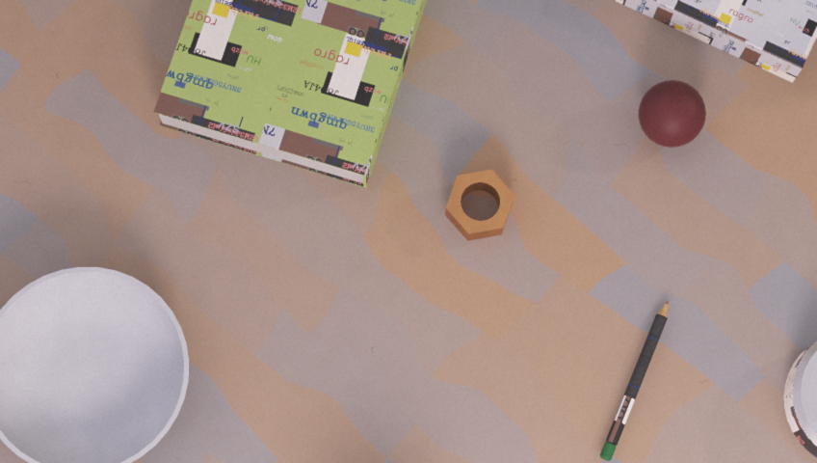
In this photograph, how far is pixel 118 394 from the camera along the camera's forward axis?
115.4 cm

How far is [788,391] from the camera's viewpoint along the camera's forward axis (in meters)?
1.143

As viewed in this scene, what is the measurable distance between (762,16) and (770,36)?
14mm

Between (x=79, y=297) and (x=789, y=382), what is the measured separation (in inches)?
17.50

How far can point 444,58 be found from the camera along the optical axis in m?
1.208

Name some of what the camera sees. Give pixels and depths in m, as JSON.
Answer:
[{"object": "ball", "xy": [672, 113], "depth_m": 1.157}, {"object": "bowl", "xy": [89, 368], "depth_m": 1.157}]

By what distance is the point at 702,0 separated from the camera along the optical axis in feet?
3.890

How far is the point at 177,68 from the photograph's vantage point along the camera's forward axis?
1.172 meters

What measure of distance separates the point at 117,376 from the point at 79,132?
162 mm

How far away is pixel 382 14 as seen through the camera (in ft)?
3.875

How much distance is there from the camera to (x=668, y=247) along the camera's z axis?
3.876 ft

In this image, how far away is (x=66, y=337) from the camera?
3.809 ft

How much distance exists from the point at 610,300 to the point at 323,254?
185mm

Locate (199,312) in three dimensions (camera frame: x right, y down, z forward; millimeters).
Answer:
(-132, 51, 1170)

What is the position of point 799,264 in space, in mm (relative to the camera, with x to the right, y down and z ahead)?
(249, 21, 1180)
